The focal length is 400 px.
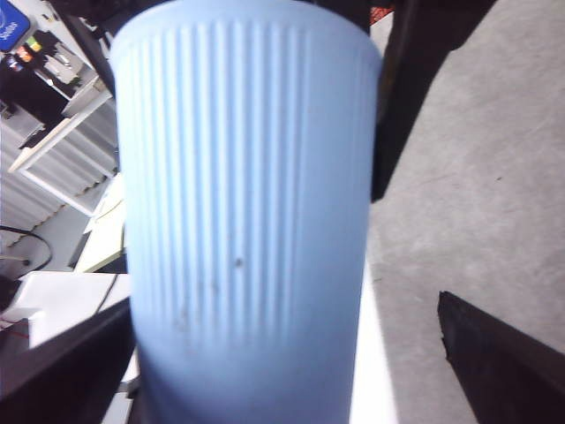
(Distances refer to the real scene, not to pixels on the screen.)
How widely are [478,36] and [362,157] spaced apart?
22.49 inches

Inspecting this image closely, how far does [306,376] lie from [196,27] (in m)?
0.073

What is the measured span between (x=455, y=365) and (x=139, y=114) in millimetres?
93

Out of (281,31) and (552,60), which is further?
(552,60)

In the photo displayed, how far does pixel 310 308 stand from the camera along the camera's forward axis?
8.4cm

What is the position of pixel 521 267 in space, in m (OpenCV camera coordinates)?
(0.195, 0.048, 0.339)

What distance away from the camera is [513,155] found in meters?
0.409

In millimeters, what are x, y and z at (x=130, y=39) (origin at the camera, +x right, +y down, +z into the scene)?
(-33, -35, 82)

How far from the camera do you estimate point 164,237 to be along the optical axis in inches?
3.22

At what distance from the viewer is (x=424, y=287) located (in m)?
0.378

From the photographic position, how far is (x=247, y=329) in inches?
3.19

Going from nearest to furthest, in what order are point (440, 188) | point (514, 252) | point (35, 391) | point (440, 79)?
point (35, 391) → point (514, 252) → point (440, 188) → point (440, 79)

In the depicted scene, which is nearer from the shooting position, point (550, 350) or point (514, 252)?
point (550, 350)

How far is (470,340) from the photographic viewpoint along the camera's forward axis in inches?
3.57

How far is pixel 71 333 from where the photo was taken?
84mm

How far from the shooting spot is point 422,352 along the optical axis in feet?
1.130

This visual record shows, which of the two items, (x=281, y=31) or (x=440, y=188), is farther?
(x=440, y=188)

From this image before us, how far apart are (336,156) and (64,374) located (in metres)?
0.068

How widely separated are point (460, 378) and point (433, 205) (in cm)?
35.5

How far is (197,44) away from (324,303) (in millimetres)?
58

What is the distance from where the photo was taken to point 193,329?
0.270 feet

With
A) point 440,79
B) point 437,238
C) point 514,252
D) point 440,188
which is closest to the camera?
point 514,252

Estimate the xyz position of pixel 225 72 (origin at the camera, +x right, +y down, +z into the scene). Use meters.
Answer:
(-0.012, -0.025, 0.074)
